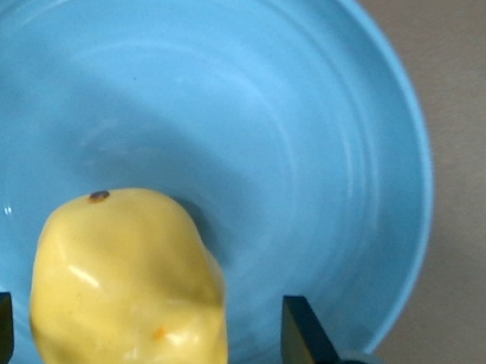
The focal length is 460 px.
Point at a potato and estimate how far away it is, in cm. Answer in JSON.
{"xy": [129, 304], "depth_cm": 13.3}
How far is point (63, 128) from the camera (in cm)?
17.6
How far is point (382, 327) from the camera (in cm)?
16.3
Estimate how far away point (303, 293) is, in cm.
18.1
